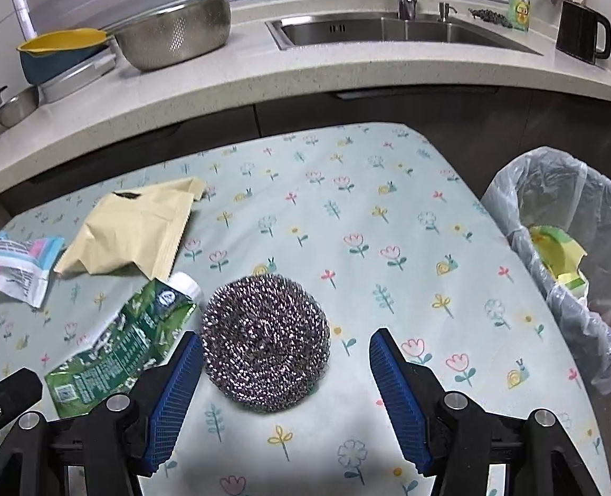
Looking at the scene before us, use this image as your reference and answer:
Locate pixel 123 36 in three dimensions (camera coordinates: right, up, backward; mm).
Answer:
(-325, 393, -438)

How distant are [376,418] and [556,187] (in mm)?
363

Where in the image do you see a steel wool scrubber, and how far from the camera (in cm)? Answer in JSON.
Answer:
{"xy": [266, 342], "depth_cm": 16.1}

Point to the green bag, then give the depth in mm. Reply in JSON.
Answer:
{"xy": [125, 349], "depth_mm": 176}

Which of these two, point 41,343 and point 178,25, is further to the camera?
point 178,25

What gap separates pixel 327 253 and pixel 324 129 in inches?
7.98

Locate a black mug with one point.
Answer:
[582, 30]

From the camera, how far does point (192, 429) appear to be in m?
0.166

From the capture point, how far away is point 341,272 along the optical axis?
23.5cm

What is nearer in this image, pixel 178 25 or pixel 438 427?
pixel 438 427

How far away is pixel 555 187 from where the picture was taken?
32.1 cm

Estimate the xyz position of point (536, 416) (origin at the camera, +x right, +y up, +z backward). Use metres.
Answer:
(0.065, -0.045, -0.064)

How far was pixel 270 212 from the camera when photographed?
11.35 inches

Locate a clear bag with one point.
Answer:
(594,260)

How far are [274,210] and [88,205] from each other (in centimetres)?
25.7

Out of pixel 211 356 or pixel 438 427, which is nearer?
pixel 438 427

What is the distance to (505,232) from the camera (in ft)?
0.816

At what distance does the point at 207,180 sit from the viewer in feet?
1.111

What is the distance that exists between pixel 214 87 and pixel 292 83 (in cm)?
10.1

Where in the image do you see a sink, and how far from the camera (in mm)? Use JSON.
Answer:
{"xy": [389, 30], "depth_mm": 744}

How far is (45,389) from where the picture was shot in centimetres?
18.4

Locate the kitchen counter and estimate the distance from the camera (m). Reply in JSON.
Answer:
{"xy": [231, 81], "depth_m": 0.376}

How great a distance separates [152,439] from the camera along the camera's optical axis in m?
0.064
